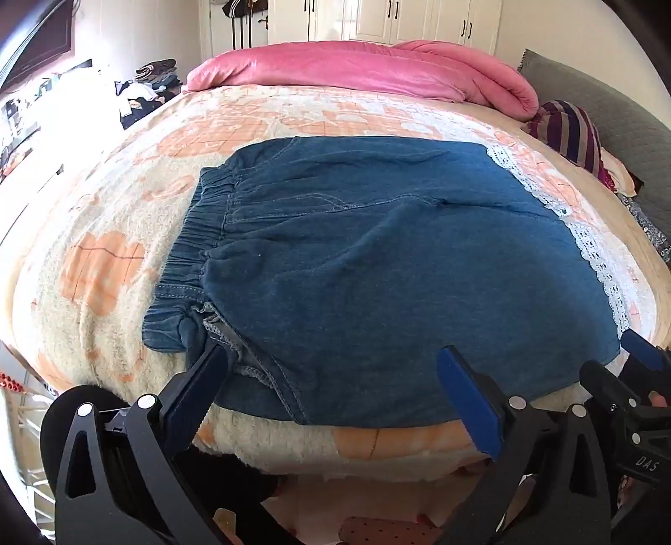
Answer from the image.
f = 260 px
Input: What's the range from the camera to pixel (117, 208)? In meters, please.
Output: about 0.224 m
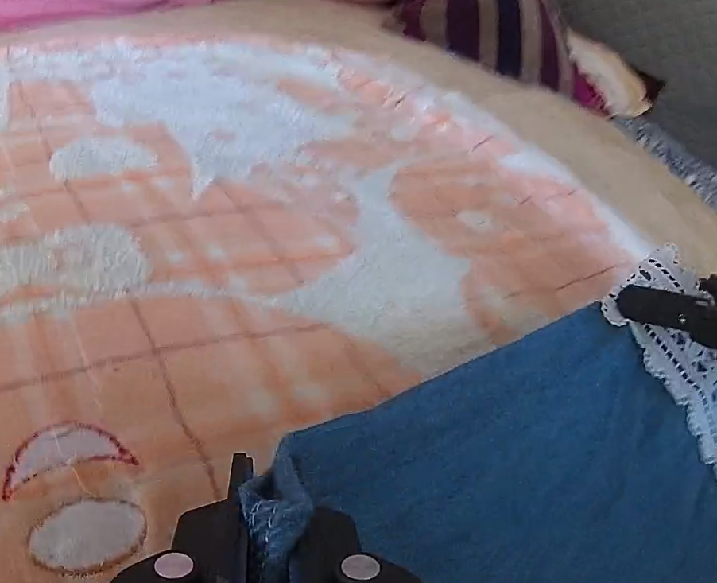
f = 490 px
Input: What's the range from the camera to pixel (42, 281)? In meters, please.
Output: about 0.169 m
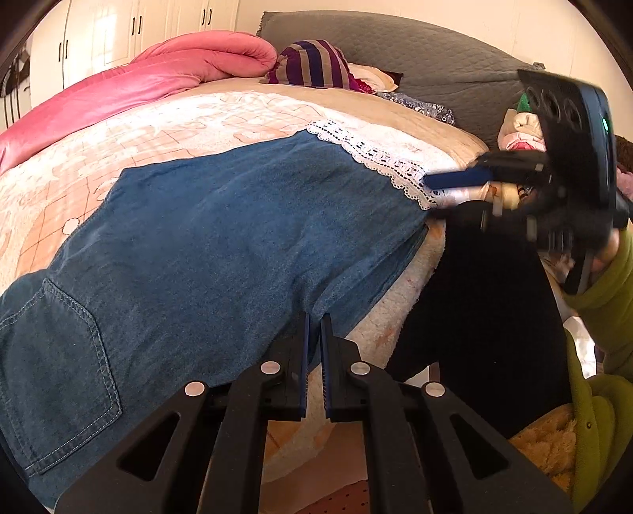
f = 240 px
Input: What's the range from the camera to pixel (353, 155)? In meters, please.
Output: about 0.266 m
